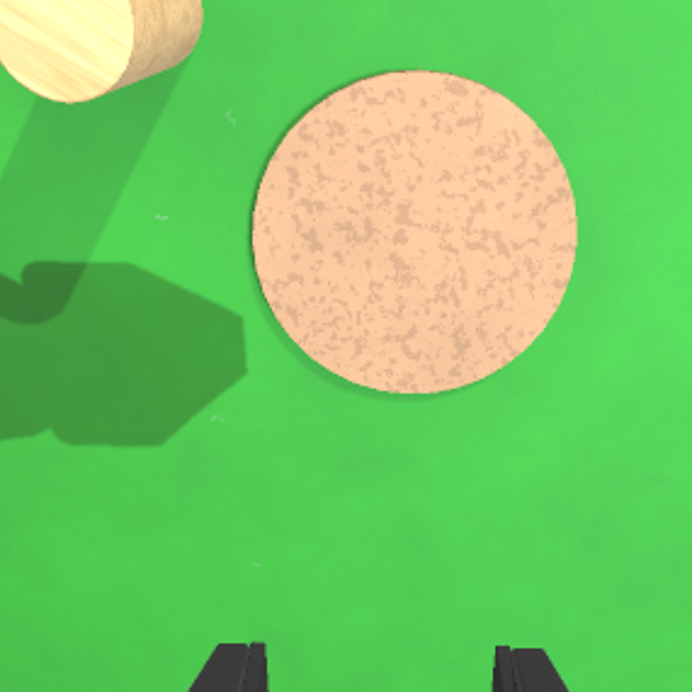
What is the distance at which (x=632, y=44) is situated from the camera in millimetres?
231

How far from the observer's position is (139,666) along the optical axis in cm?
32.1

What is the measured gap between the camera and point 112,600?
0.310m

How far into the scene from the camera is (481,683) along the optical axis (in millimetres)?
312

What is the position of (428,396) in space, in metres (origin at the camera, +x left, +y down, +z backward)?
(-0.026, 0.016, -0.271)

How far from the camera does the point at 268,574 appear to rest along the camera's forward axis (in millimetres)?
300

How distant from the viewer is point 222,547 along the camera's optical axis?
29.7 centimetres

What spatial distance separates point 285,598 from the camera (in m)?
0.304

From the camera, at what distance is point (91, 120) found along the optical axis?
248 millimetres
